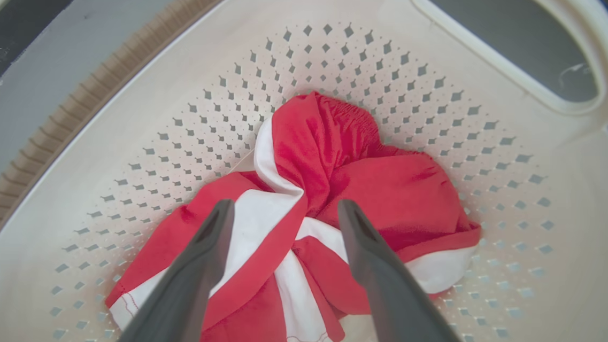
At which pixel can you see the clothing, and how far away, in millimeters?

[377, 193], 177 mm

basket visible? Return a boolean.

true

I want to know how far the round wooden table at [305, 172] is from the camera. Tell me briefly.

There isn't a round wooden table in this view.

